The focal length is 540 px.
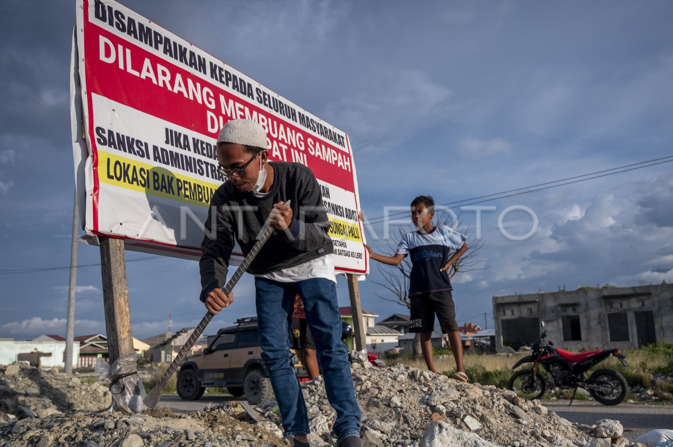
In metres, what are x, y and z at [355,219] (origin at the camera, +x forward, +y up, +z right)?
(7.65, 0.06, 0.27)

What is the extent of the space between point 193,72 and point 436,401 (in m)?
3.55

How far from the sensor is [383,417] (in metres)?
3.96

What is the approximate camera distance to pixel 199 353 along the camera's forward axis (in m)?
13.5

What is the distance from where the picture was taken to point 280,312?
3.05 meters

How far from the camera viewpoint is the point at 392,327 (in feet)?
212

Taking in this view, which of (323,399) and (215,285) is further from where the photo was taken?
(323,399)

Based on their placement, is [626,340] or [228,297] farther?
[626,340]

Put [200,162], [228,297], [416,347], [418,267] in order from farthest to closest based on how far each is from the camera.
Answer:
[416,347], [418,267], [200,162], [228,297]

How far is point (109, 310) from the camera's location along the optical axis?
12.0 ft

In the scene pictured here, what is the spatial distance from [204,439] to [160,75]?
122 inches

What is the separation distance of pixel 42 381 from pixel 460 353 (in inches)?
179

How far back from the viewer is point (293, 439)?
2.89 m

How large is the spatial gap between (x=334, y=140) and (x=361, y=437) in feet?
16.5

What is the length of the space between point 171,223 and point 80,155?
0.87m

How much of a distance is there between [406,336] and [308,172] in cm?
4456

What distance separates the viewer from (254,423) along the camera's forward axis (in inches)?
150

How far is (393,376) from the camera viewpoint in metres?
4.79

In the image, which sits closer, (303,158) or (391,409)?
(391,409)

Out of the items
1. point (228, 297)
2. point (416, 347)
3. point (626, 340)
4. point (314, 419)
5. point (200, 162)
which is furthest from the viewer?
point (626, 340)

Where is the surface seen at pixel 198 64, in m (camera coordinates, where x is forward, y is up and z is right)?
(5.09, 1.49, -1.29)

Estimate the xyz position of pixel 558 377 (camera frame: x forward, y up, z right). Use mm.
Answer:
(8602, -2435, 3518)

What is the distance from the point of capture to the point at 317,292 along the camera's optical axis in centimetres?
294
